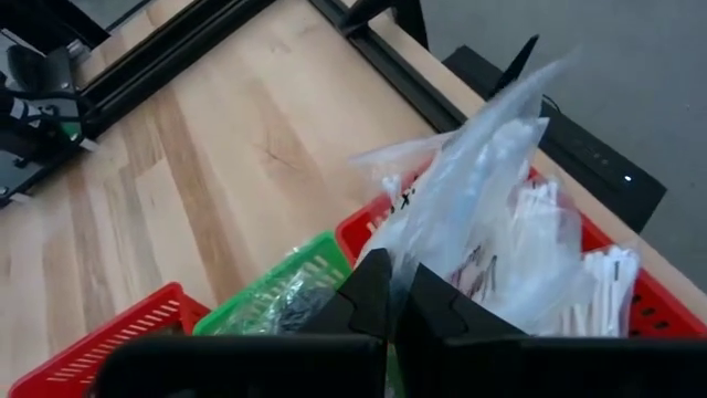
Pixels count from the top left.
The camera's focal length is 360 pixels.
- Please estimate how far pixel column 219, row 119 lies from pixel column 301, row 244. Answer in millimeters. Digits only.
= 180
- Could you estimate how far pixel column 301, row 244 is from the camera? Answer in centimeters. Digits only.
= 28.9
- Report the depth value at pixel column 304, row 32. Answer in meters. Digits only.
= 0.387
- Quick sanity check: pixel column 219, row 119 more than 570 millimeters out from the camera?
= No
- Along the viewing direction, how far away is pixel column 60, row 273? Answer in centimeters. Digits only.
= 36.8
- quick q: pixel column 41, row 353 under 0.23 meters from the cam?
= No
